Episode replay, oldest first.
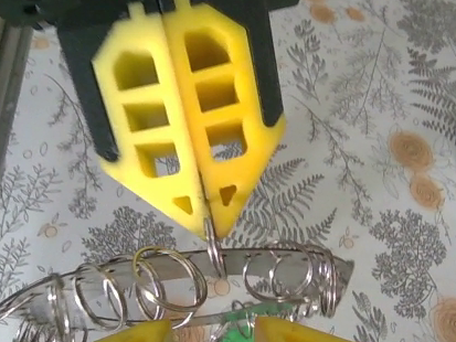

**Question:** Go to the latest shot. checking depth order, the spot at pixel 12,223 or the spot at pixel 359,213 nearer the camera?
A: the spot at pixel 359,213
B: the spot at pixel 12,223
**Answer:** B

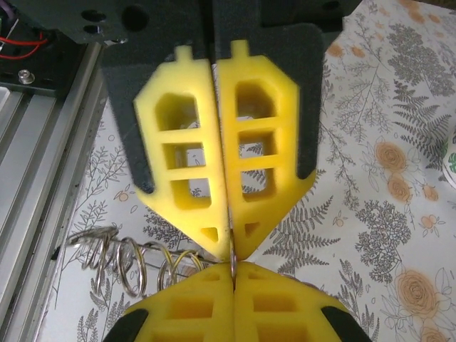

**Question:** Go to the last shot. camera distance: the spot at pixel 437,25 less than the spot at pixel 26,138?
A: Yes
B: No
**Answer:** B

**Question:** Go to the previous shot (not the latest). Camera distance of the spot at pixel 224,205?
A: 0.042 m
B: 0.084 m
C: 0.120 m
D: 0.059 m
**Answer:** C

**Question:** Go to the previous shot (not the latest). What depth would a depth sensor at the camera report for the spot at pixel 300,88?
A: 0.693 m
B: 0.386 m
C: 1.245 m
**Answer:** B

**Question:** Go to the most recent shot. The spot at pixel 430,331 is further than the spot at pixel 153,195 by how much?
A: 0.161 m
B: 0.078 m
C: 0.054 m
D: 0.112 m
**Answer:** A

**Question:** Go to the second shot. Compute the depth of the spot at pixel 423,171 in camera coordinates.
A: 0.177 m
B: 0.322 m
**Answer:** B

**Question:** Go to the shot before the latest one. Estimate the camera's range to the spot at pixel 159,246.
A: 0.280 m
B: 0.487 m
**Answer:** A

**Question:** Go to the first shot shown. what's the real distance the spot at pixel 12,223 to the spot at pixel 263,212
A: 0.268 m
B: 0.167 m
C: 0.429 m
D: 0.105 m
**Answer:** B

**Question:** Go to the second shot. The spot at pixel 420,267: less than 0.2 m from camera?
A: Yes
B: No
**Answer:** B

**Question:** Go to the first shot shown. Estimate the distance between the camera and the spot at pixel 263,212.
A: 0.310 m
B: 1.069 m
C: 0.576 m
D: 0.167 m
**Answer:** A

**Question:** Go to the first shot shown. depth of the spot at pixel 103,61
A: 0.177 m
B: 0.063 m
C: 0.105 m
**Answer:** C

